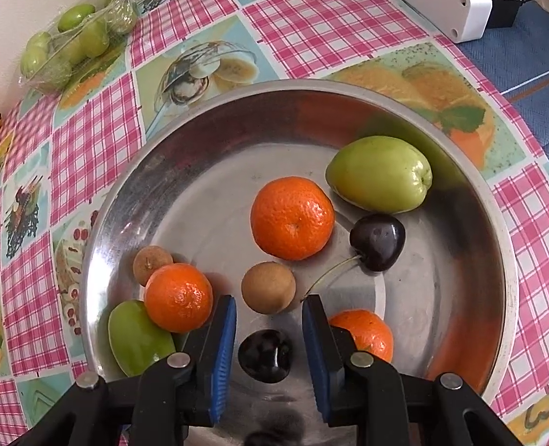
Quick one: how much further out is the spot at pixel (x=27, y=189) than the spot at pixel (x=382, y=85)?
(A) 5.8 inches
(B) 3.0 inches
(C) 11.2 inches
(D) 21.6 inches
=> B
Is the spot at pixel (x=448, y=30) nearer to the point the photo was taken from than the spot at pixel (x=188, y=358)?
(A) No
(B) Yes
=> A
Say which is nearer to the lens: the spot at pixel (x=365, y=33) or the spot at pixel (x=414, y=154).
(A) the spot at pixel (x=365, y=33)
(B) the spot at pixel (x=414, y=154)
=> B
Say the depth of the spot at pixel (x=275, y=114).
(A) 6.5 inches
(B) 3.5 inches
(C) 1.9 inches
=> A
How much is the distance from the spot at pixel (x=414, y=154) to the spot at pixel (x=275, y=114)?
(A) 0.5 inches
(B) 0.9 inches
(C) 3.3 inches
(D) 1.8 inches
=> C
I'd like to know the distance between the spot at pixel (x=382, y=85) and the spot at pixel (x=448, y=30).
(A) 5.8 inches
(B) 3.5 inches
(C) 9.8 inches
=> B
